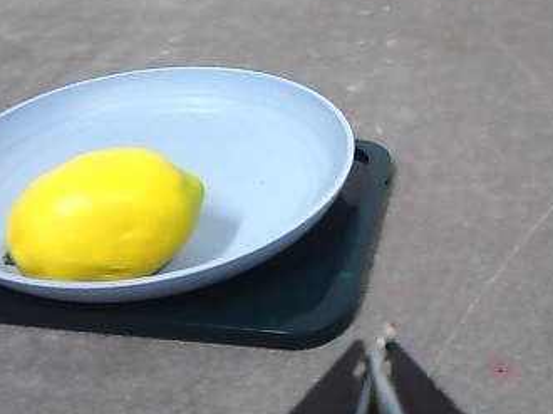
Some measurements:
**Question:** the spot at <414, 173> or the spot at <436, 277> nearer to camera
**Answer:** spot at <436, 277>

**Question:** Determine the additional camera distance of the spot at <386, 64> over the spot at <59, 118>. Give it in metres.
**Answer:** 0.096

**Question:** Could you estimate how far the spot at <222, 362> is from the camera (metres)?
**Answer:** 0.300

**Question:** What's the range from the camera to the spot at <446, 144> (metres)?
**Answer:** 0.429

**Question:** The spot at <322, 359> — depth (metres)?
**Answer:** 0.297

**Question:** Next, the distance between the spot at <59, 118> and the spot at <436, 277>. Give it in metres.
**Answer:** 0.229

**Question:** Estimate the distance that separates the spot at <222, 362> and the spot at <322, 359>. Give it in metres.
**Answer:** 0.039

